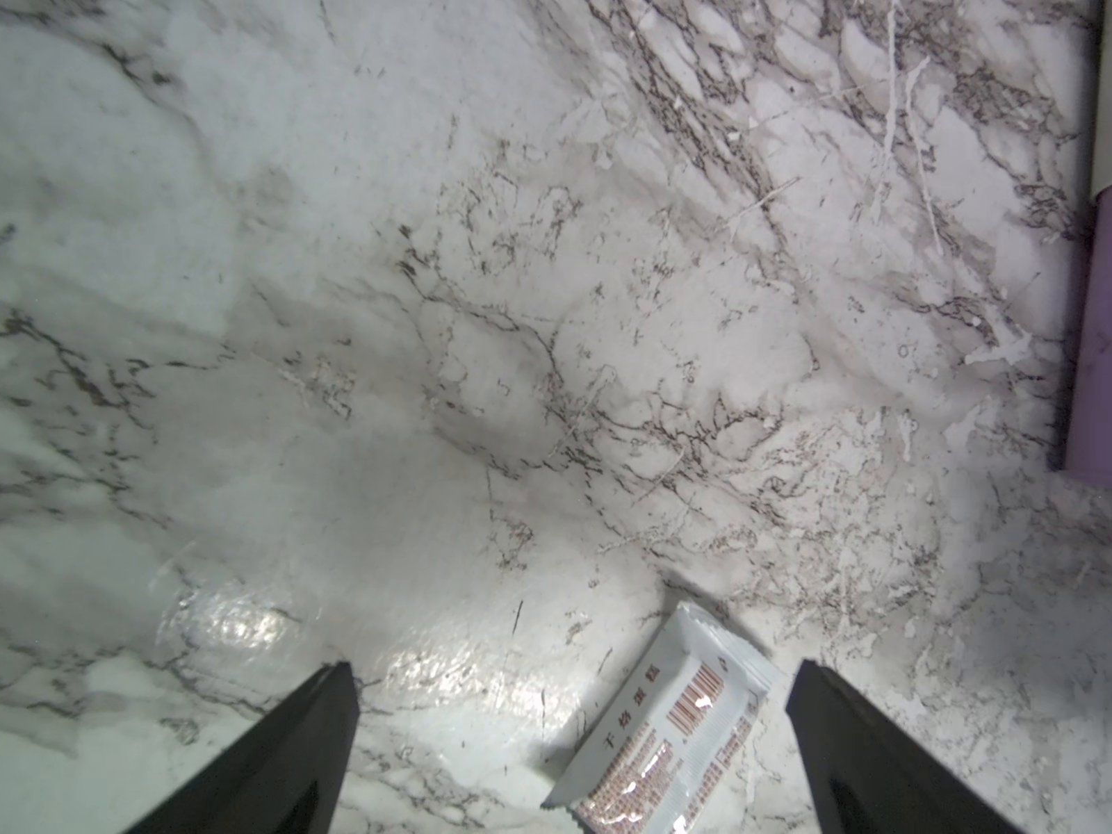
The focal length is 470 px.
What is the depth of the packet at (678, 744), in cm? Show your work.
True span ~ 4.2 cm
Endpoints: (612, 701), (723, 774)
Apparent span = sqrt((723 - 612)**2 + (774 - 701)**2) = 133 px
Depth = focal length * true span / apparent span = 470 * 4.2 / 133 = 14.8 cm
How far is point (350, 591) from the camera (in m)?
0.13
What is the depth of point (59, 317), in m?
0.11
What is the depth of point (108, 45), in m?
0.11
